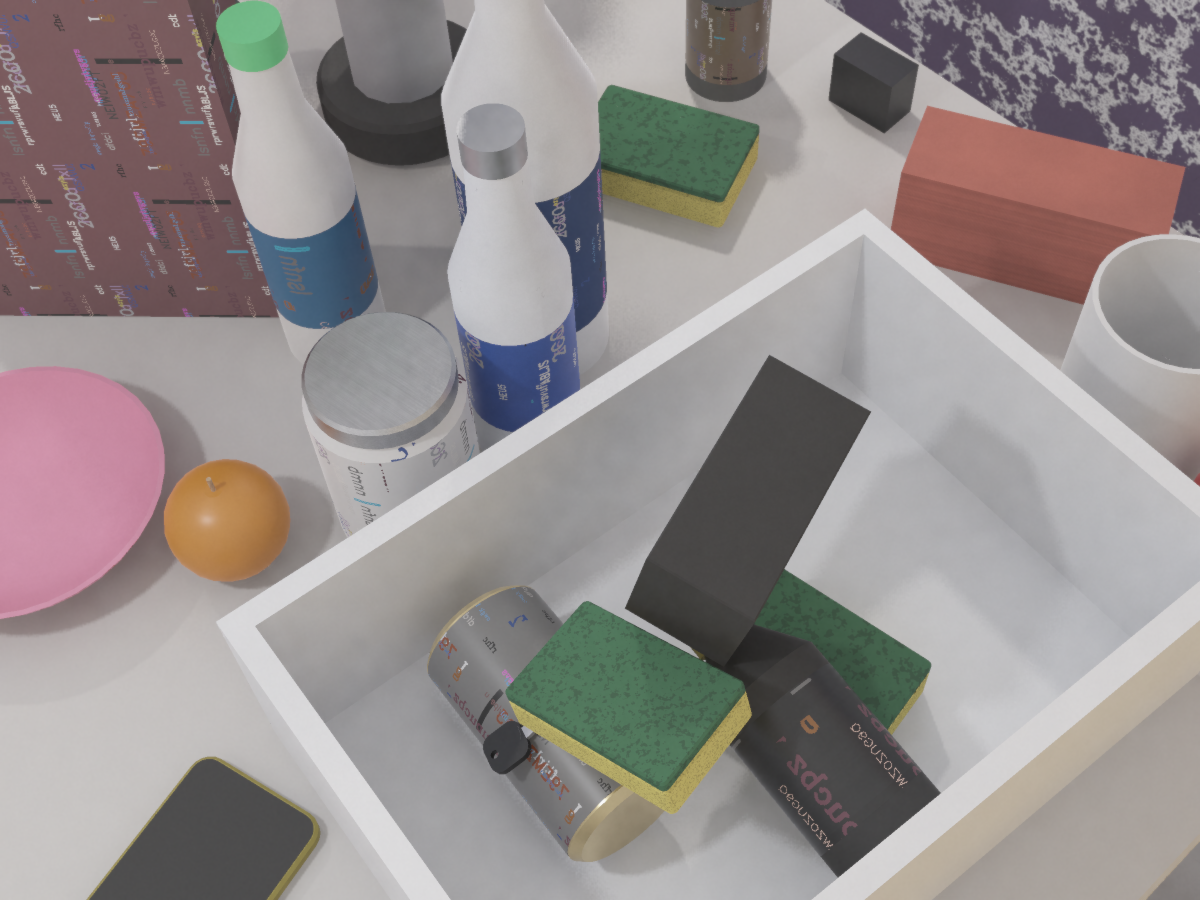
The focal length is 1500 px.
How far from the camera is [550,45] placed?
68.9 cm

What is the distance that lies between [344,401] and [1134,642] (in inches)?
14.46

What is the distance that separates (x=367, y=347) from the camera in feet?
2.372

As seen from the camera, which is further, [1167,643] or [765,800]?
[765,800]

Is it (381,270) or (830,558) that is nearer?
(830,558)

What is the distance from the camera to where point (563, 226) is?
0.758 meters

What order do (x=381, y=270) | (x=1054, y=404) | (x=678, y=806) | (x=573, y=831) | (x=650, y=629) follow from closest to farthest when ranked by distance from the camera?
(x=678, y=806) → (x=573, y=831) → (x=1054, y=404) → (x=650, y=629) → (x=381, y=270)

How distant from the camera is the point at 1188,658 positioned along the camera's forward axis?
27.11 inches

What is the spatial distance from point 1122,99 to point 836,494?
1.888ft

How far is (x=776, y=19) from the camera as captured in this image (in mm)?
1028

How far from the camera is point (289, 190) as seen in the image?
75.2 centimetres

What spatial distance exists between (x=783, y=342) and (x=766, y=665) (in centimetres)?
19.6

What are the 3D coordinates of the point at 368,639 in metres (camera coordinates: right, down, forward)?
(-0.111, 0.091, 0.717)

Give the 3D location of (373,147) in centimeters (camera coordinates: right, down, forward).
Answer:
(-14.3, -19.1, 94.8)

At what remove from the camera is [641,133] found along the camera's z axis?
93.1 centimetres

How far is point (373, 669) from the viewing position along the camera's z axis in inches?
29.14

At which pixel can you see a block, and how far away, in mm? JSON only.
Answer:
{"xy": [1026, 203], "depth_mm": 834}
